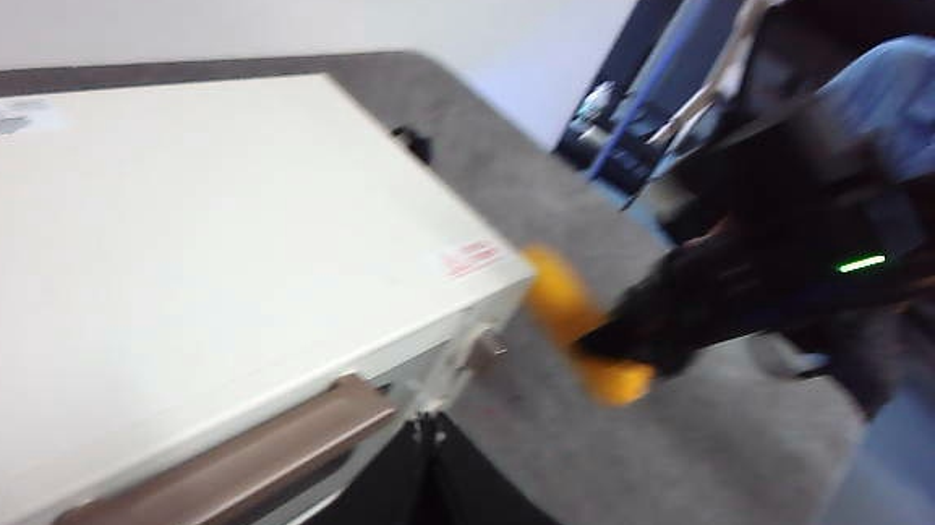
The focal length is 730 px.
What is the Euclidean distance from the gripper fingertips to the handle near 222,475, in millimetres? 164
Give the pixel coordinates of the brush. No brush in view.
